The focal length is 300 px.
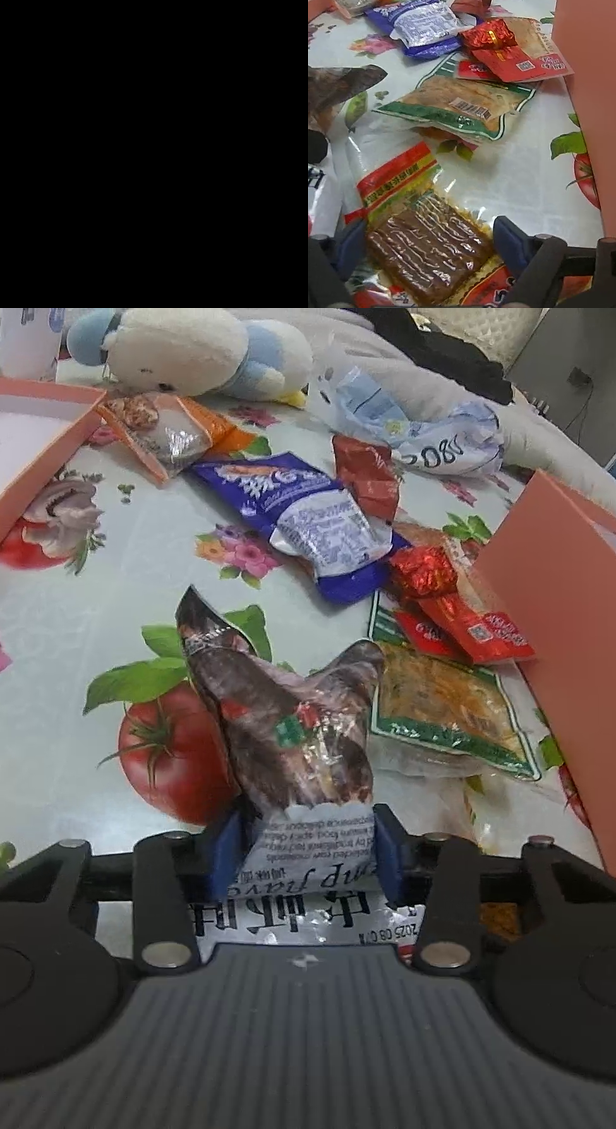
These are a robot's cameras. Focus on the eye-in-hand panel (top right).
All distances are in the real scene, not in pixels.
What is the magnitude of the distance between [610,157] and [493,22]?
0.667 ft

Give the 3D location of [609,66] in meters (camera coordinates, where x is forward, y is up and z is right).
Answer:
(0.177, 0.057, 0.099)

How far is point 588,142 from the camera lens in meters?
0.215

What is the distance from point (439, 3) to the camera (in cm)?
33.5

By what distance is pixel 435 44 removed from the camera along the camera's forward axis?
0.308m

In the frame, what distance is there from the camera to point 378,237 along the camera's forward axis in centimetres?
15.4

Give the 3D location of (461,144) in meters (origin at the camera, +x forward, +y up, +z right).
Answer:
(0.217, 0.007, 0.000)

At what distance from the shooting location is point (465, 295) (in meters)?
0.142

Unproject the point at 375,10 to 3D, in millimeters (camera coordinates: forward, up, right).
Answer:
(352, 190, -110)

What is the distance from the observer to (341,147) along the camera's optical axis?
211 mm

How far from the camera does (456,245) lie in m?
0.156

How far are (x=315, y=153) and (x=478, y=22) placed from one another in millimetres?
280

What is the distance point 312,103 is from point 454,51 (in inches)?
7.35

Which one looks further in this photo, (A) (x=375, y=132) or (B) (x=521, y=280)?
(A) (x=375, y=132)

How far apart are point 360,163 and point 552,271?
160 millimetres

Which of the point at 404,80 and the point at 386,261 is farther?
the point at 404,80

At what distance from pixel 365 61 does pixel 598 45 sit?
0.228m

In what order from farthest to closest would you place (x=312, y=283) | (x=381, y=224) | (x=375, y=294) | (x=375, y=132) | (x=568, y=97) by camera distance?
(x=568, y=97)
(x=375, y=132)
(x=381, y=224)
(x=375, y=294)
(x=312, y=283)

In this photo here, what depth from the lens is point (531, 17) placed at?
0.395m

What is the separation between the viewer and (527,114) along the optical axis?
245 millimetres

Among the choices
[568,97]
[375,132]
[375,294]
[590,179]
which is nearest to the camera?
[375,294]

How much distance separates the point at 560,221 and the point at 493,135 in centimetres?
7.1

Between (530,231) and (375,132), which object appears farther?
(375,132)
